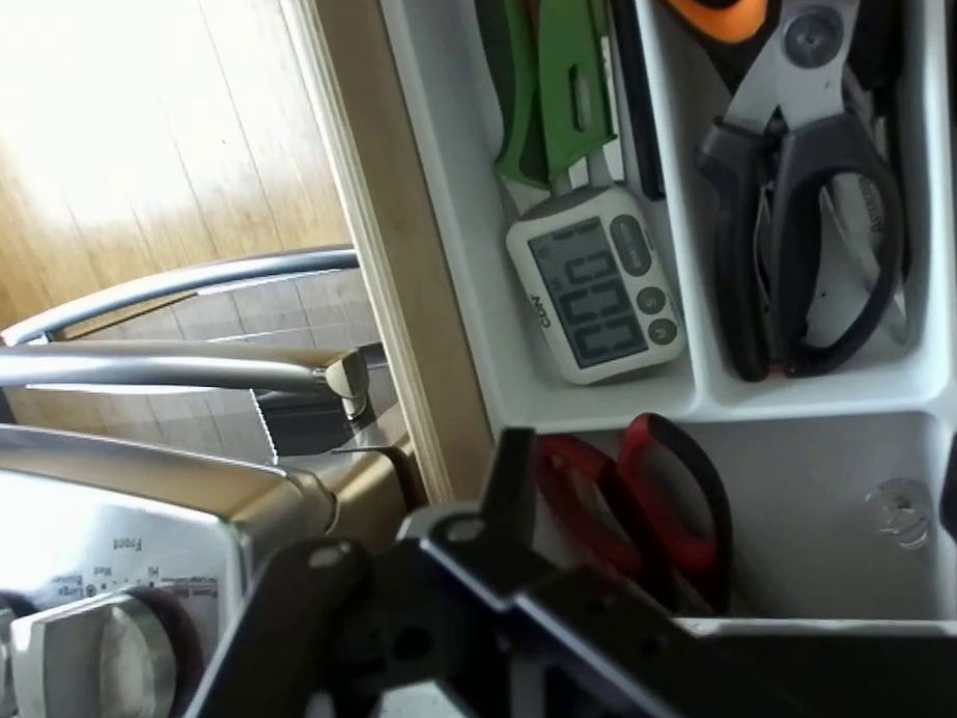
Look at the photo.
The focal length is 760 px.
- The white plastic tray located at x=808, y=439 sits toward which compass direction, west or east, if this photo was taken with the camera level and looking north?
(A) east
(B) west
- A
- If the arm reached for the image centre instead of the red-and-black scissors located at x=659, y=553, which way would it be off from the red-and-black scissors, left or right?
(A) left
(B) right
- A
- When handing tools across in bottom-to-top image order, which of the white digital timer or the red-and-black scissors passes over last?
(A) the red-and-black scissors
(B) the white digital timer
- B
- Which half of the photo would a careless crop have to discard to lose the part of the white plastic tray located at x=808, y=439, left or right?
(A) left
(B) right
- B
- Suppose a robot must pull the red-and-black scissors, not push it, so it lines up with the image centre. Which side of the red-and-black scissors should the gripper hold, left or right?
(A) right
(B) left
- B
